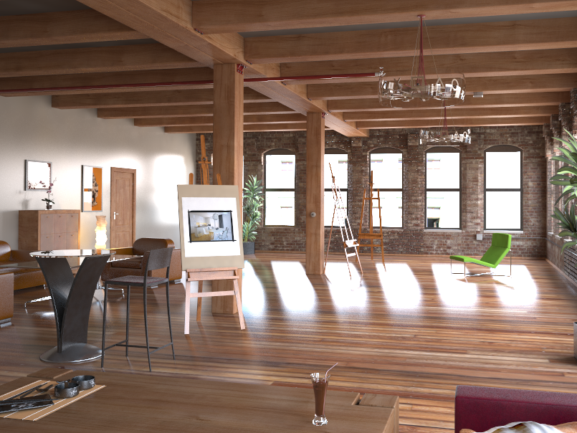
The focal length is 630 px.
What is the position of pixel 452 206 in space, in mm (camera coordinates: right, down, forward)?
(4219, -248, 16160)

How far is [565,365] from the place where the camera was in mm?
5342

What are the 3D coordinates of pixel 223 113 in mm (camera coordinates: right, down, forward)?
(-795, -1271, 7838)

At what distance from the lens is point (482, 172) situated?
15.8m

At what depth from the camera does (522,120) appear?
13.7 meters

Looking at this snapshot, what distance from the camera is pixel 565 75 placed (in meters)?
9.37

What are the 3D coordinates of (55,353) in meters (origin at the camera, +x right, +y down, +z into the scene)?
(-2.00, 1.18, 5.62)

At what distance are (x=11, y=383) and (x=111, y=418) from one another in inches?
29.3

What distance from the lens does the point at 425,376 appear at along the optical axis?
5.06m

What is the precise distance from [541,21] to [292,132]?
10.7m

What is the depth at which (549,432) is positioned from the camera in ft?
6.97

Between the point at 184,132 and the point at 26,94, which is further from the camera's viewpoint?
the point at 184,132

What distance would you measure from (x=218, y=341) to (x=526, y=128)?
11.7 m

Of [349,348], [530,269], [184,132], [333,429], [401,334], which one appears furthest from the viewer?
[184,132]

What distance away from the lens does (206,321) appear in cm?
739

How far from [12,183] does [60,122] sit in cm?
174

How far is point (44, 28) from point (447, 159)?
11.5 metres

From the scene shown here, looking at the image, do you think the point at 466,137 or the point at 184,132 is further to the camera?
the point at 184,132

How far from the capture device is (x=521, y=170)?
51.3ft

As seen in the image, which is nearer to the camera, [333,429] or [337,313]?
[333,429]

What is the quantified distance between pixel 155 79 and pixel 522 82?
222 inches

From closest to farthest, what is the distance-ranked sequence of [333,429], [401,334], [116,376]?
[333,429] < [116,376] < [401,334]

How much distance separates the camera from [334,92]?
10413mm
